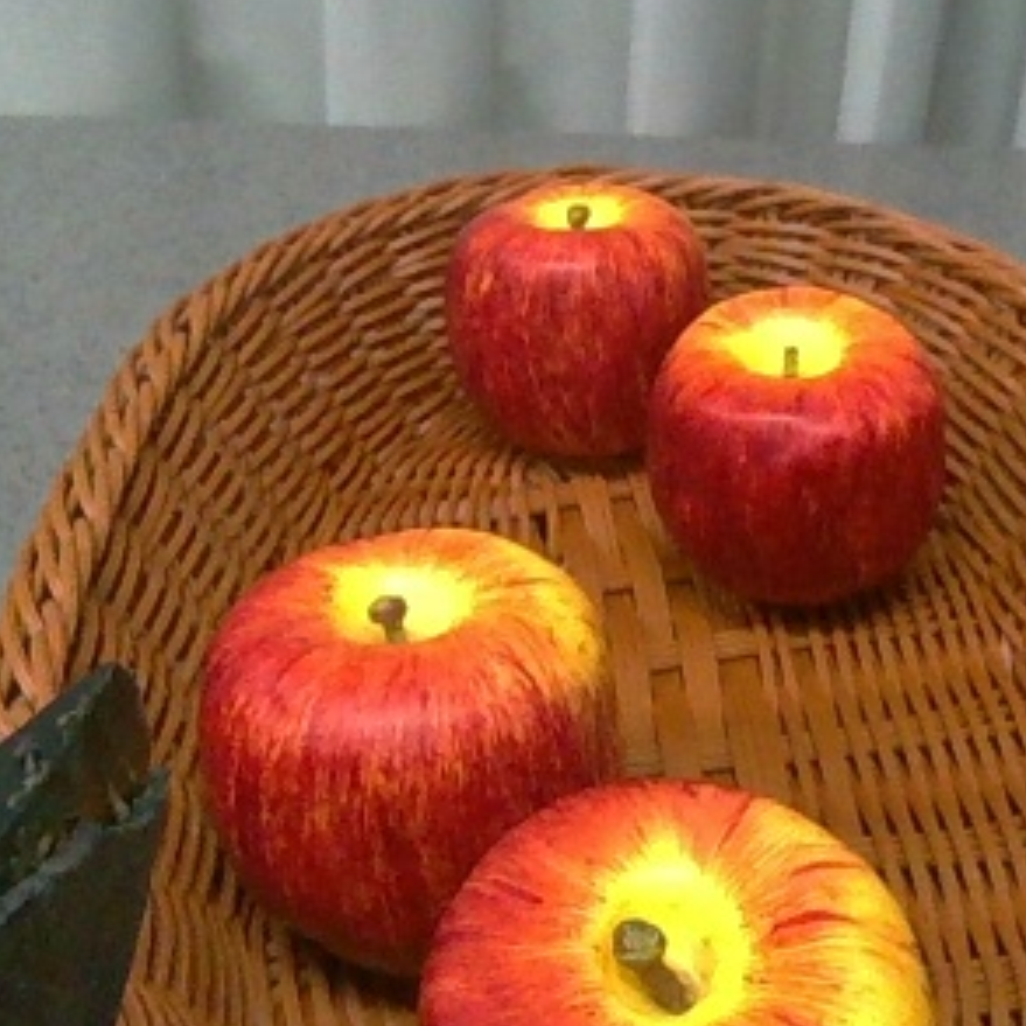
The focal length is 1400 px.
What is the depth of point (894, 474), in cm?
30.1
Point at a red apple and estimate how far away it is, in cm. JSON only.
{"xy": [576, 278], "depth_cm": 34.6}
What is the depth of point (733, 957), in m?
0.175
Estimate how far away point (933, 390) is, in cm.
31.0
